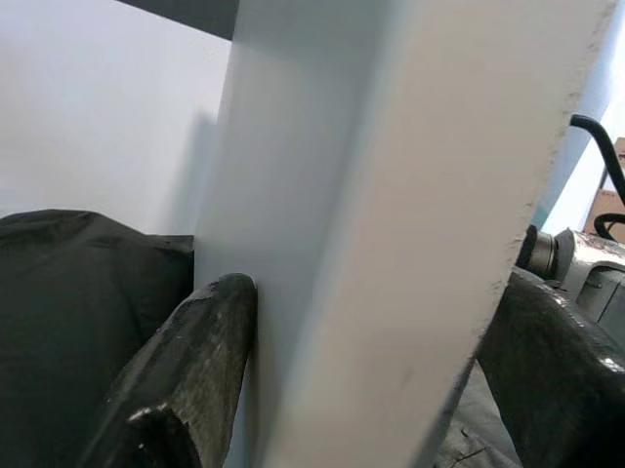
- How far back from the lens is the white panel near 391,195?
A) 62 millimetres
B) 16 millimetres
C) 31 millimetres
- A)
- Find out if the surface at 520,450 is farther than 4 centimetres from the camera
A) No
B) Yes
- B)
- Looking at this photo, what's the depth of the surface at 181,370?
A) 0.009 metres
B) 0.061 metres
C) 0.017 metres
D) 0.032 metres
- B)
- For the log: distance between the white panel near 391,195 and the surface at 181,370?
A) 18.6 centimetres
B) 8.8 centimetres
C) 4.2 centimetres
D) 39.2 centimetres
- C)
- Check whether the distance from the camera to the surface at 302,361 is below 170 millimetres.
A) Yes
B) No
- A)
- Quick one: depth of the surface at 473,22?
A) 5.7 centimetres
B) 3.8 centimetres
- A)
